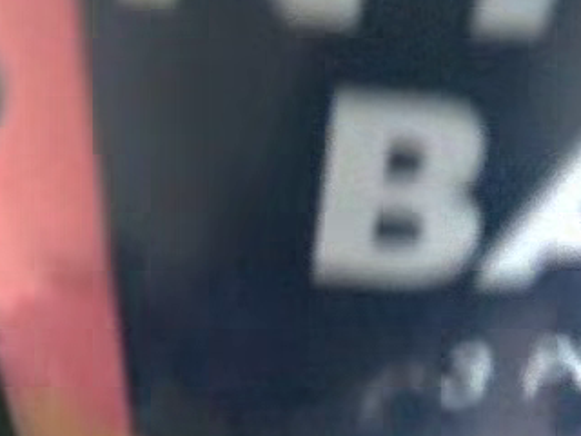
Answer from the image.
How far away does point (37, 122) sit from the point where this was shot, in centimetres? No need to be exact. Depth: 5 centimetres.
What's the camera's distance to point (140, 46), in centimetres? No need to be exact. Around 4 centimetres.
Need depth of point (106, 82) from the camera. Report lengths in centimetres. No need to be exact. 4 centimetres or so.
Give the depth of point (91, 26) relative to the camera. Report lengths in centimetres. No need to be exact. Roughly 4 centimetres from the viewpoint.
